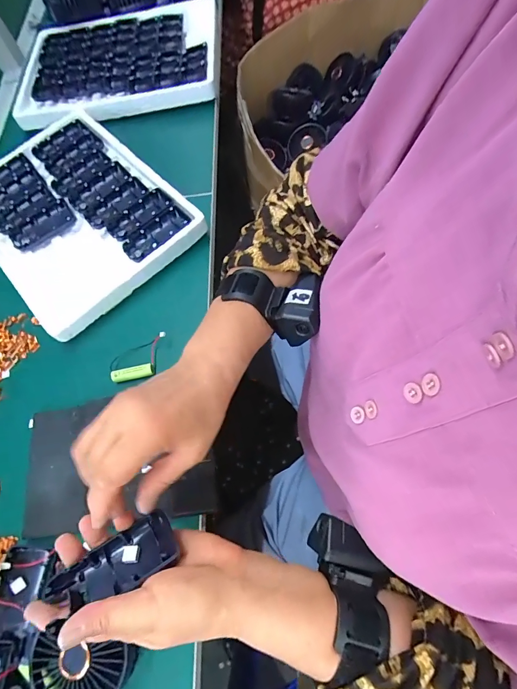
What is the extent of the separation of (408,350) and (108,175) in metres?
0.504

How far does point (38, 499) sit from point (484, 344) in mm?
426

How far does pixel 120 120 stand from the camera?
59.8 cm

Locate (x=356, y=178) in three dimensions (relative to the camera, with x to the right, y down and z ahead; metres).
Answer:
(0.072, -0.120, 0.270)

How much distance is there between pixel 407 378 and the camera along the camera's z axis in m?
0.215

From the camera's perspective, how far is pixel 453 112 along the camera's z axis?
0.193m

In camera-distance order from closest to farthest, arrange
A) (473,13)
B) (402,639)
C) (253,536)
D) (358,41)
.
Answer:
(473,13)
(402,639)
(253,536)
(358,41)

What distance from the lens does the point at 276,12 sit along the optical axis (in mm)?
895

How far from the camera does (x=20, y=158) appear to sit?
54.5 cm

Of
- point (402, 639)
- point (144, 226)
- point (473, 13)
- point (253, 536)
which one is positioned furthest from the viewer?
point (253, 536)

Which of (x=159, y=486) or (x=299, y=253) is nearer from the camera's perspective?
(x=159, y=486)

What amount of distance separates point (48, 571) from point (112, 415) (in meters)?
0.234

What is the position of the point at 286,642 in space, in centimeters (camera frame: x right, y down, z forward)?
(1.8, 19.1, 20.6)

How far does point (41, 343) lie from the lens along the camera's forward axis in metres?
0.443

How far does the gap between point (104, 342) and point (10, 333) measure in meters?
0.143

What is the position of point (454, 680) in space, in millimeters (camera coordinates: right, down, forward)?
(115, 197, 191)

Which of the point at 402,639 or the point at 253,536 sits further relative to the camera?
the point at 253,536

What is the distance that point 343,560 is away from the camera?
24.9cm

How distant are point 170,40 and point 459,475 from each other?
77.5 centimetres

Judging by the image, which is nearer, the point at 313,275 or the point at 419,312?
the point at 419,312

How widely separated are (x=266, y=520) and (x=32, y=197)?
60.3 cm

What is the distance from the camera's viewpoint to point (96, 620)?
0.635ft

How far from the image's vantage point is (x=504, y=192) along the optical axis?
167 millimetres
